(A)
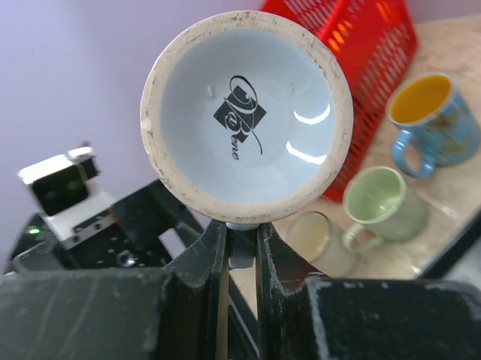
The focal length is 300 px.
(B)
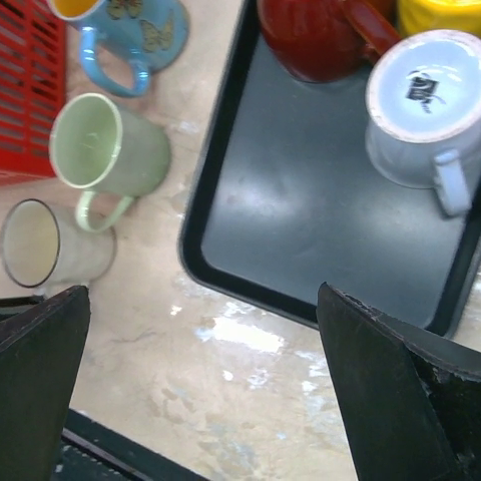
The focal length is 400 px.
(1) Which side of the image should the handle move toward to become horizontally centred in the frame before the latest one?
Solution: Left
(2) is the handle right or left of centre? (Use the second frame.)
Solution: Left
